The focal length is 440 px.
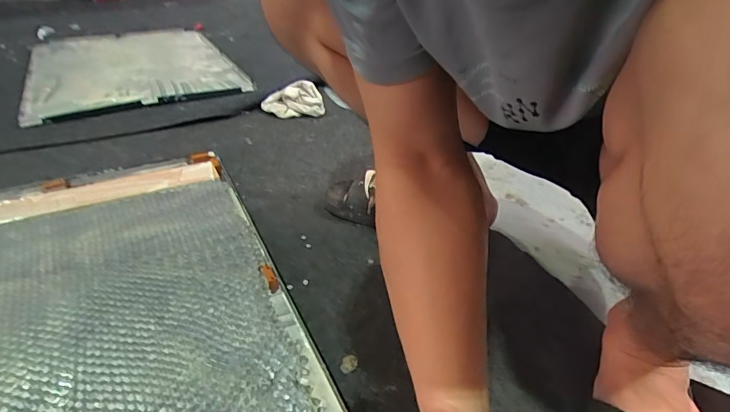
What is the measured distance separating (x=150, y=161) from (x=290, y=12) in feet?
1.827

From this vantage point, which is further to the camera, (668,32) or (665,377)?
(665,377)

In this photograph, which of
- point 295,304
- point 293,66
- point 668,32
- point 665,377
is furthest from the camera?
point 293,66

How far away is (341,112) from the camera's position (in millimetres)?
1064

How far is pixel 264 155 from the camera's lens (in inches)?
35.29

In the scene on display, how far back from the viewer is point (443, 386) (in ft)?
0.967

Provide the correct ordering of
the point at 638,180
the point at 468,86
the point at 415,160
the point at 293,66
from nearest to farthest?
the point at 638,180 < the point at 468,86 < the point at 415,160 < the point at 293,66

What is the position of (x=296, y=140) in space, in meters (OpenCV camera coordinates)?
(-0.148, -0.141, 0.950)

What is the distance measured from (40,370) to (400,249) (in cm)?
42.6

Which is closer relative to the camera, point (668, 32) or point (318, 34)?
point (668, 32)

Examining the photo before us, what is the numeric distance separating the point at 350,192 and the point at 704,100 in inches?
23.60

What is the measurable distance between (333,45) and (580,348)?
46.0 cm

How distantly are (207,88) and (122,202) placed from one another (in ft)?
1.858

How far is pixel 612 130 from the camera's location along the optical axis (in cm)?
22.1

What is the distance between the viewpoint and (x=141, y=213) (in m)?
0.694

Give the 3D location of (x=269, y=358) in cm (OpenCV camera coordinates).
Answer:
(-10.9, 17.3, 50.1)

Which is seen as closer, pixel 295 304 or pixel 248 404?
pixel 248 404

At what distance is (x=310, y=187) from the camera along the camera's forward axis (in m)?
0.806

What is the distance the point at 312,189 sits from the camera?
0.803 m

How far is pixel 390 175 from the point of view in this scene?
0.369 metres

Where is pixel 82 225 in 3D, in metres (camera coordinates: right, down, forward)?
(-0.431, 0.029, 0.670)

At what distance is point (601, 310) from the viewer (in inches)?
23.47

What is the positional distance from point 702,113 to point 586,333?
1.625 ft
